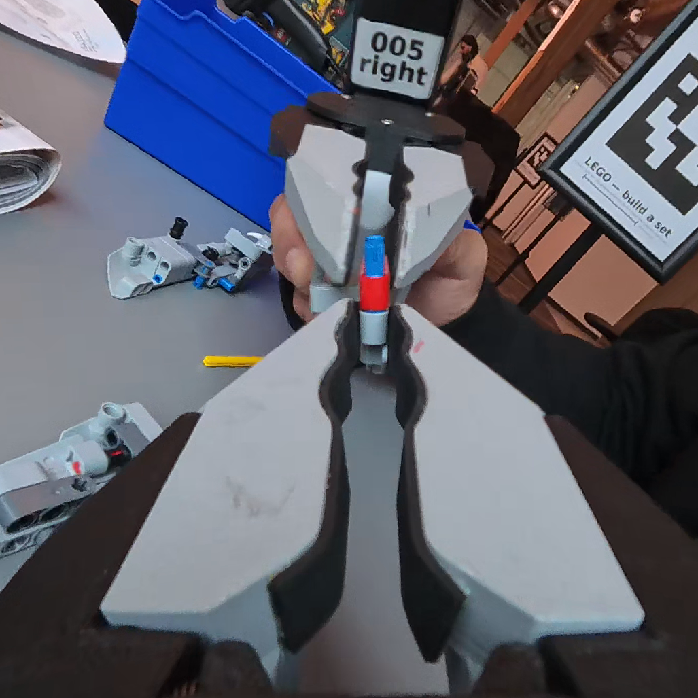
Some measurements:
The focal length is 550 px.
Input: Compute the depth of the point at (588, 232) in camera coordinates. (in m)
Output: Approximately 0.813 m.
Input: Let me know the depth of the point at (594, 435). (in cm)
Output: It's 37.3 cm away.
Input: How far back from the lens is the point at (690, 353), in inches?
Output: It's 14.7 in away.
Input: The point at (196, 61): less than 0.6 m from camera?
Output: yes
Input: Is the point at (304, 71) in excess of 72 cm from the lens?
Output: no
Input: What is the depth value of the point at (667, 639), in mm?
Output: The camera is 59 mm from the point at (667, 639).
